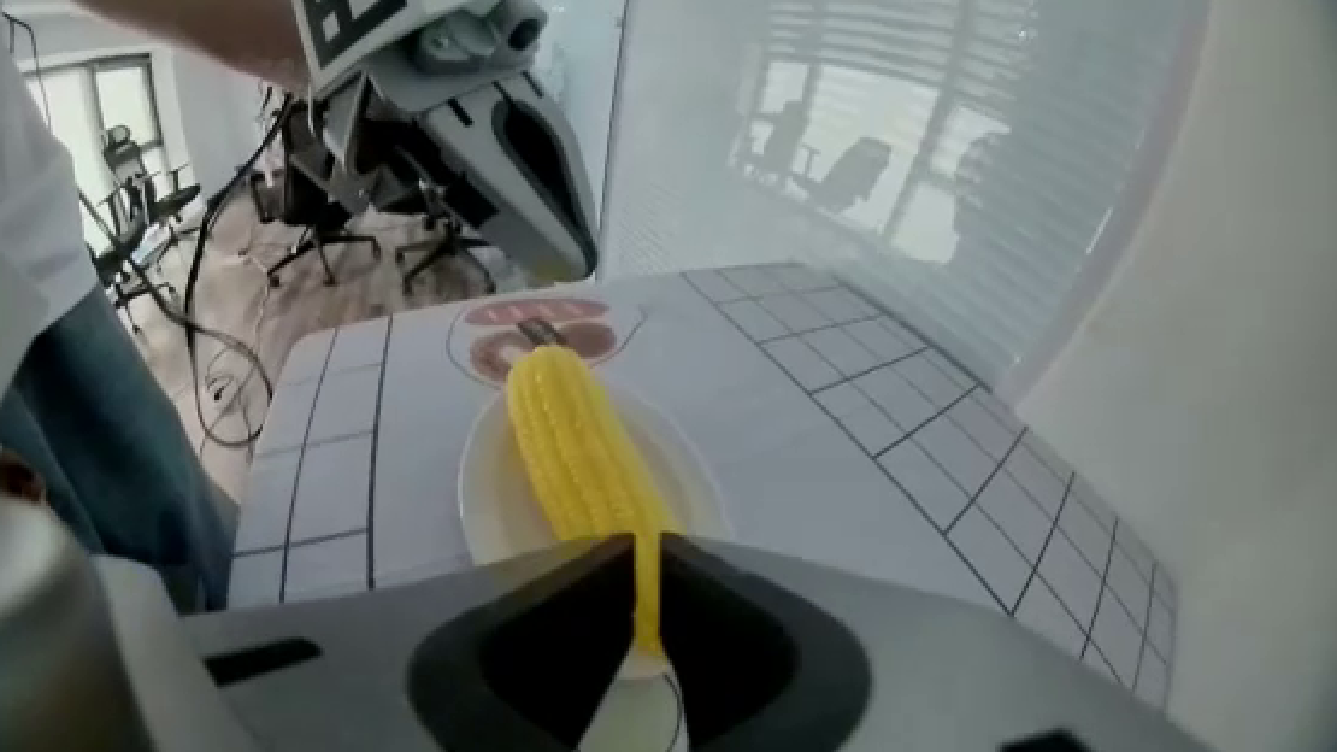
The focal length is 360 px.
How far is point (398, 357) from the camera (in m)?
0.241
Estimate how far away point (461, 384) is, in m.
0.229
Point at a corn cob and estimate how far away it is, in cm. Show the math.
Position in the image: (591, 483)
Edge pixels: (553, 526), (649, 476)
Apparent span = √((649 - 553)² + (526 - 476)²) = 108 px
Real span ≈ 4.4 cm
Depth = focal length × real span / apparent span = 360 × 4.4 / 108 = 14.7 cm
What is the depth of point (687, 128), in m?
0.669
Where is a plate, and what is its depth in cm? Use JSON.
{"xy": [499, 514], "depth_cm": 15.6}
